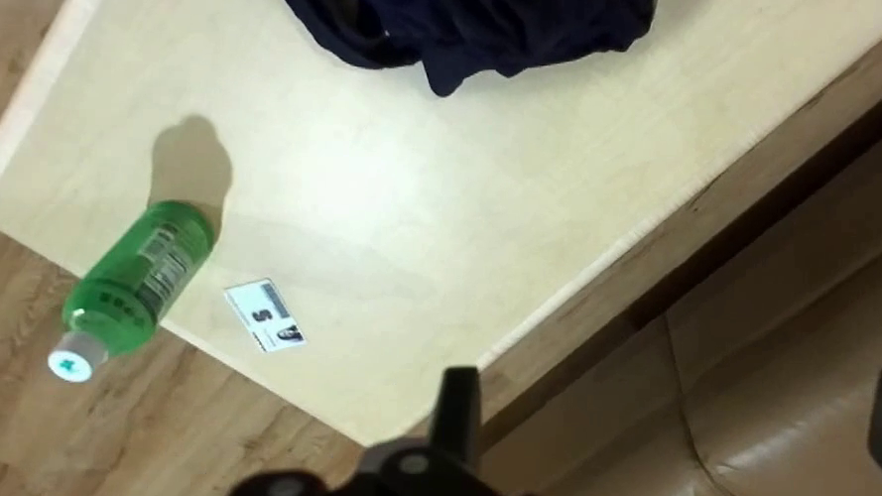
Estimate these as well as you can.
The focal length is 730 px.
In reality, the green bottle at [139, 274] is 6.9 cm wide.
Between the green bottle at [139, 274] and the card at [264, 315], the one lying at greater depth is the card.
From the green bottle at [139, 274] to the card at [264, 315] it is 18.3 cm.
